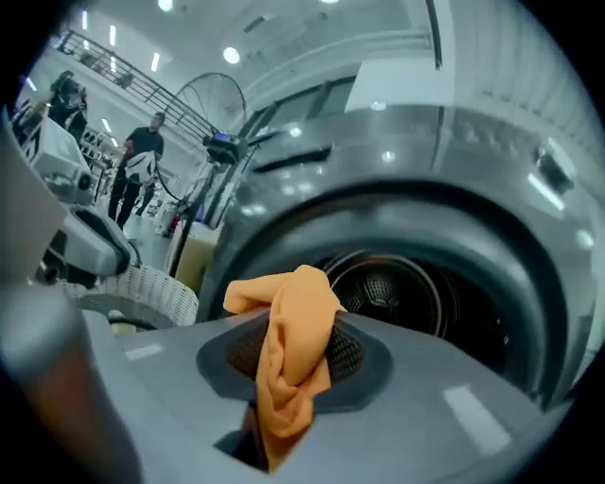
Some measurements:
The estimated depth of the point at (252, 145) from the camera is 8.8 feet.
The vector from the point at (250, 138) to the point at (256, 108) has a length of 6.4 feet.
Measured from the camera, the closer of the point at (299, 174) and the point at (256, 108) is the point at (299, 174).
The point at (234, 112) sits 13.1 feet from the camera.
